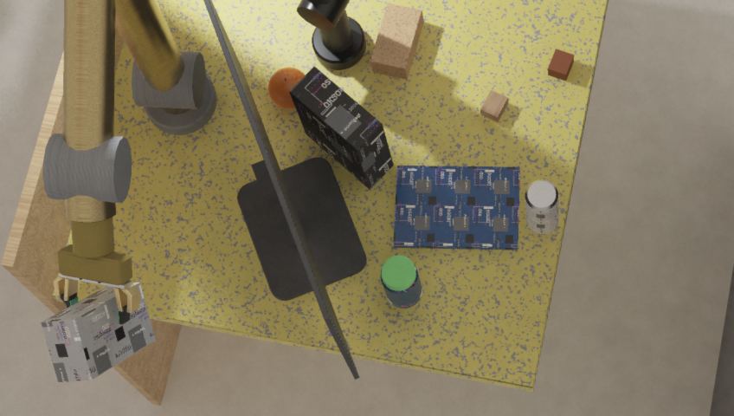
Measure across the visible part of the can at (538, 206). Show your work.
Real size ≈ 5.1 cm
Edge pixels: (525, 207), (557, 206)
Apparent size = √((557 − 525)² + (207 − 206)²) = 32 px
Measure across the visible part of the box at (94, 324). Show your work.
Real size ≈ 10.7 cm
Edge pixels: (81, 300), (116, 363)
Apparent size = √((116 − 81)² + (363 − 300)²) = 72 px
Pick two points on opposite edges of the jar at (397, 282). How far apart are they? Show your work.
Real size ≈ 5.9 cm
Edge pixels: (383, 287), (418, 275)
Apparent size = √((418 − 383)² + (287 − 275)²) = 37 px
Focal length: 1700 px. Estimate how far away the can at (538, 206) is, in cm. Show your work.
Depth = focal length × real size / apparent size = 1700 × 5.1 / 32 = 270.9 cm
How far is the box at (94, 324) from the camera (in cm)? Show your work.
Depth = focal length × real size / apparent size = 1700 × 10.7 / 72 = 252.6 cm
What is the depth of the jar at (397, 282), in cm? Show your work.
Depth = focal length × real size / apparent size = 1700 × 5.9 / 37 = 271.1 cm
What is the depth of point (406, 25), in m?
2.919
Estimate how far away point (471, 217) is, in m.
2.833
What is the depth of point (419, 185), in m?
2.862
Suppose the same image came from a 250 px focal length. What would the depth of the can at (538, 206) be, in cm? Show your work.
Depth = focal length × real size / apparent size = 250 × 5.1 / 32 = 39.8 cm
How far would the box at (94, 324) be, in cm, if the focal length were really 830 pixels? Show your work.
Depth = focal length × real size / apparent size = 830 × 10.7 / 72 = 123.3 cm
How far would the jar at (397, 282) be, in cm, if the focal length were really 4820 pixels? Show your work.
Depth = focal length × real size / apparent size = 4820 × 5.9 / 37 = 768.6 cm
